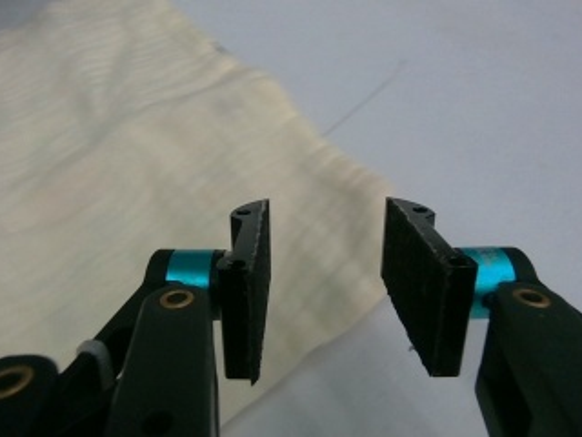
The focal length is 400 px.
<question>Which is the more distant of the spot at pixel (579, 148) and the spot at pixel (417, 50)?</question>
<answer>spot at pixel (417, 50)</answer>
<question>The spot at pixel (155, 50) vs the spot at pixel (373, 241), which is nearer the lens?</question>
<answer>spot at pixel (373, 241)</answer>
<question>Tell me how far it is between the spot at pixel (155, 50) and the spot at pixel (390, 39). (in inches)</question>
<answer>5.5</answer>
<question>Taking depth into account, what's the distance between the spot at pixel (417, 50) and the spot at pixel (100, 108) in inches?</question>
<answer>7.1</answer>
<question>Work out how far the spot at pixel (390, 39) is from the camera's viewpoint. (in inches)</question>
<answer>9.0</answer>
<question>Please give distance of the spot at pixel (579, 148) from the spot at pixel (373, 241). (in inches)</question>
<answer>4.2</answer>
